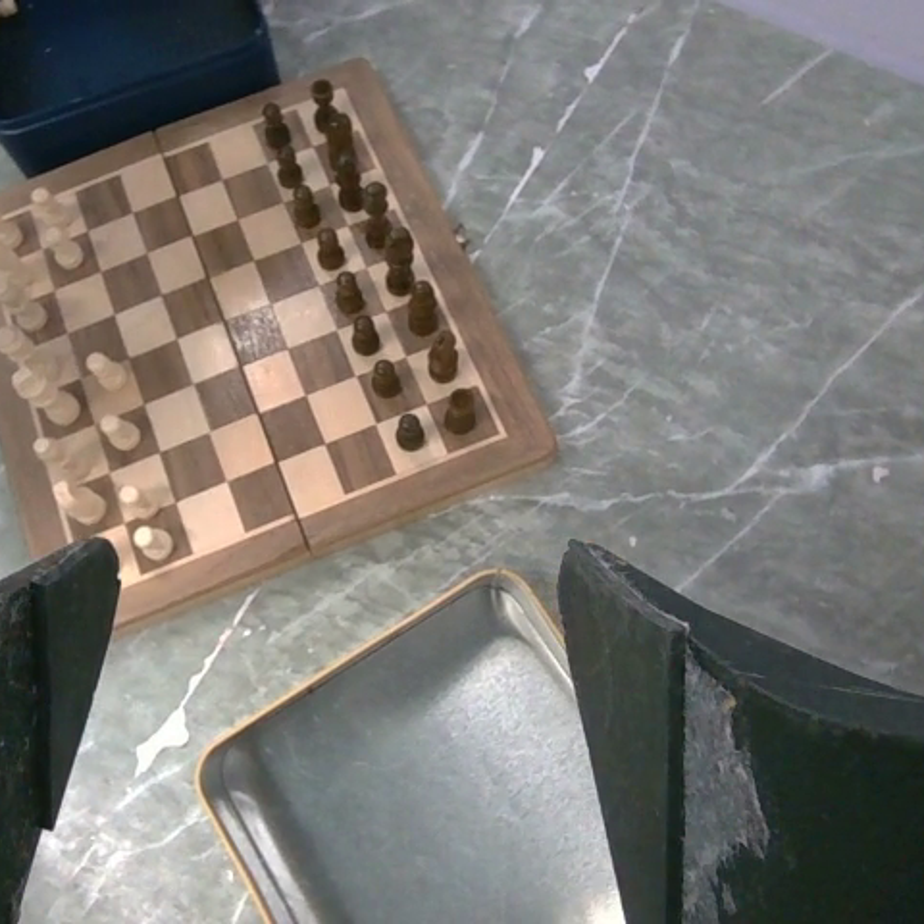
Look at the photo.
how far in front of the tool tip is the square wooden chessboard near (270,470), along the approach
206 mm
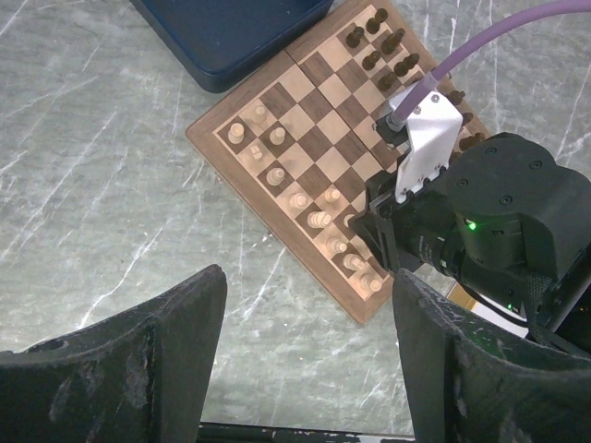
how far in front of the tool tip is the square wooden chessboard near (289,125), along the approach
281 mm
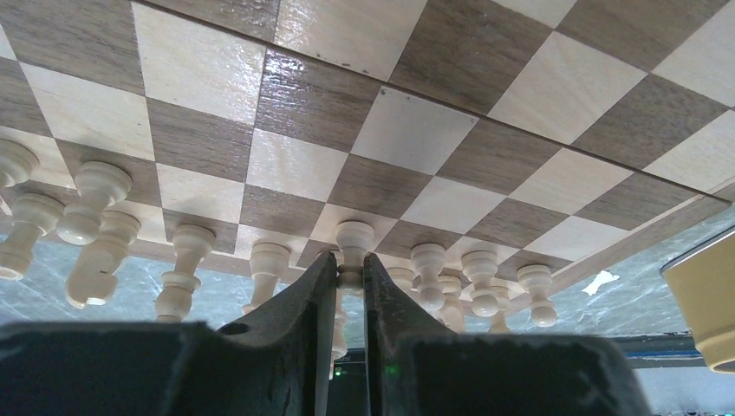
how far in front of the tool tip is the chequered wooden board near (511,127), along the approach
9 mm
